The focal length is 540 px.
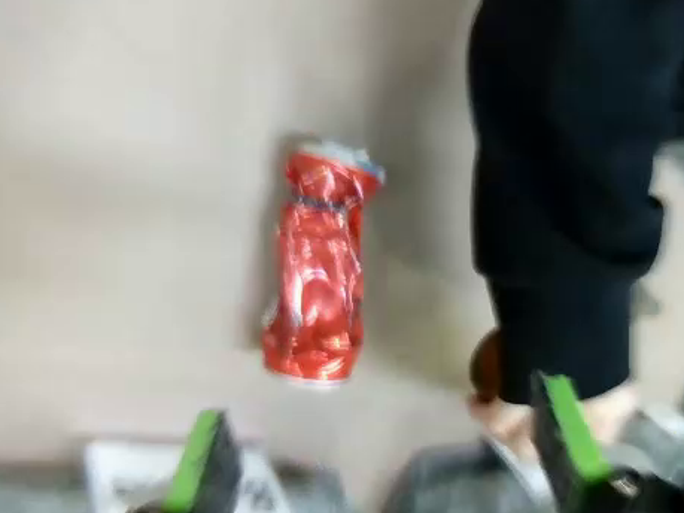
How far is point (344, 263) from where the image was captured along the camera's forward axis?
0.286m

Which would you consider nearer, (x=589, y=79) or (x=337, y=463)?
(x=589, y=79)

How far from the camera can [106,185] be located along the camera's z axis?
9.40 inches

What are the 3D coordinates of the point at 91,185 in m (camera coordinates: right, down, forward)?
(-0.118, -0.033, 0.234)

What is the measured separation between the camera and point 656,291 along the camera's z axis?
679 mm

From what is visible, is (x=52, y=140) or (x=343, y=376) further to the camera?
(x=343, y=376)

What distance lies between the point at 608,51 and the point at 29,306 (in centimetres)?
29.1

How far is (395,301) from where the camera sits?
0.373m

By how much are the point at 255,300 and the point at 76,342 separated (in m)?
0.103

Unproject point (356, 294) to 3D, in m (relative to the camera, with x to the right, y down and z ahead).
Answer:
(0.008, 0.021, 0.299)

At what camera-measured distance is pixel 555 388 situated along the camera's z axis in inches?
4.92

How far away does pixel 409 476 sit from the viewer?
428 mm

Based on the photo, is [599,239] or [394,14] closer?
[599,239]

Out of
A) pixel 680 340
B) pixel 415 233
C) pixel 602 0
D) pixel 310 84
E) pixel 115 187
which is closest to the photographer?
pixel 602 0

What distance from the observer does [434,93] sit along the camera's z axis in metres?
0.343

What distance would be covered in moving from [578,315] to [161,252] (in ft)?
0.714

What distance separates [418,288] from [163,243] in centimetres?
18.9

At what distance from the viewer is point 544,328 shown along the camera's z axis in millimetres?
272

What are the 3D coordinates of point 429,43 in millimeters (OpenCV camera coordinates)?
(56, -138, 329)

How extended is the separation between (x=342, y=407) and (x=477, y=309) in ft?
0.464

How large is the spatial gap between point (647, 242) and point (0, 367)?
0.330m

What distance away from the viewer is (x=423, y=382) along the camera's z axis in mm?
415

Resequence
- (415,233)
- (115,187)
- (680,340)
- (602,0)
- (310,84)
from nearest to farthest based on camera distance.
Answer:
1. (602,0)
2. (115,187)
3. (310,84)
4. (415,233)
5. (680,340)
